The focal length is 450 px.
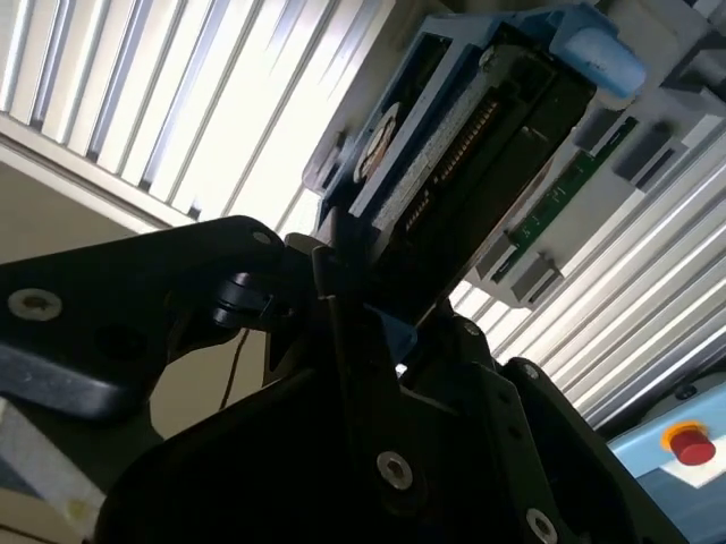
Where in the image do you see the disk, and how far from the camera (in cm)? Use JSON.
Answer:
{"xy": [477, 147], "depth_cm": 11.2}

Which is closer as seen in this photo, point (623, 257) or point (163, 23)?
point (163, 23)

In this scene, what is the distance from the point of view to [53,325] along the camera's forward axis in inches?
2.55

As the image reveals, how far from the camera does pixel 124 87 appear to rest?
300 millimetres

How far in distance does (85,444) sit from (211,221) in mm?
57

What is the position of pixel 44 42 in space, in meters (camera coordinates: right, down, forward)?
(-0.206, -0.149, 0.288)

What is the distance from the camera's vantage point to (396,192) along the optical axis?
0.435 ft

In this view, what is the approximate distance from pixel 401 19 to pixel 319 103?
2.85 inches

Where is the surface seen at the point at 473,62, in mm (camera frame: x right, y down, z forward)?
(31, -58, 123)

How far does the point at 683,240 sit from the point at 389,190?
0.309 m

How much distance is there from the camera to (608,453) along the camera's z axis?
9.4 cm

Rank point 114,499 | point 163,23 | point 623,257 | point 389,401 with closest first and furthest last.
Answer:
point 114,499
point 389,401
point 163,23
point 623,257

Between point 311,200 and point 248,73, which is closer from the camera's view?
point 248,73

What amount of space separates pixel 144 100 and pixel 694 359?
0.492 meters

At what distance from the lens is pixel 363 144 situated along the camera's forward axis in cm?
20.3

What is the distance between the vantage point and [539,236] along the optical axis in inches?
12.06

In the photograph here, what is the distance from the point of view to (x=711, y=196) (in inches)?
12.65

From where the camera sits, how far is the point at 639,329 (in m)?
0.379
